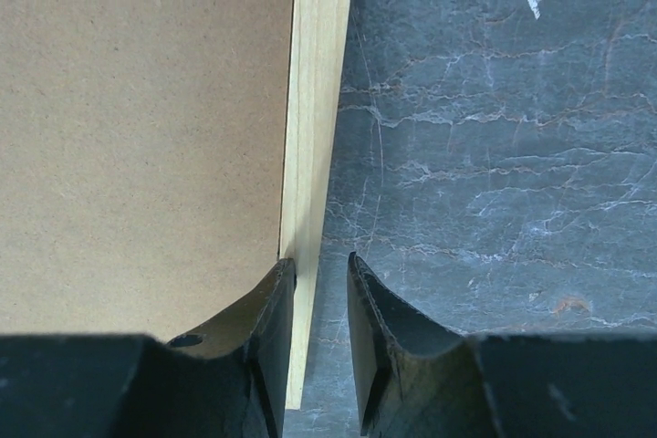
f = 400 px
The brown backing board seen at (112,109) lies ahead of the gripper tips, along the gripper axis, by 0.03 metres.
Measured left/right from the fingertips, the brown backing board seen at (112,109) sits 0.07 metres left.
The wood strip seen at (303,214) lies roughly 0.02 metres from the fingertips.
